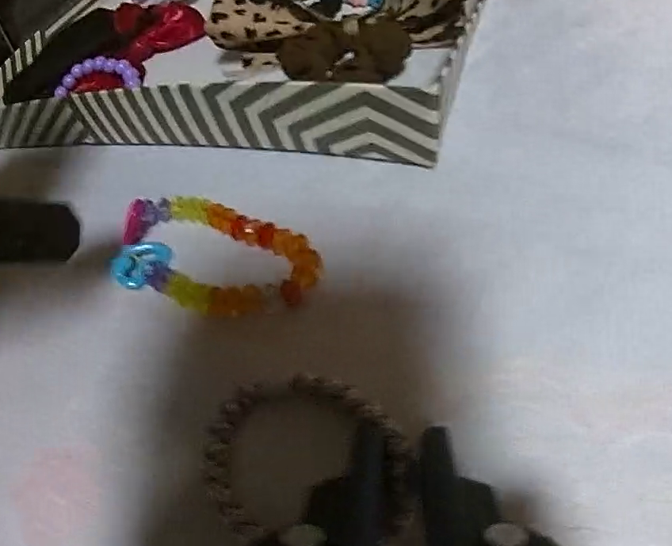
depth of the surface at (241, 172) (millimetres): 198
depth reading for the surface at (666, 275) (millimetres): 138
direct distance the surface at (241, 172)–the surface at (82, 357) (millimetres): 97
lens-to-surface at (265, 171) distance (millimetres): 195
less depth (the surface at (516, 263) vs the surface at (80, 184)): surface at (516, 263)
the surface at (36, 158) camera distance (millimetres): 249
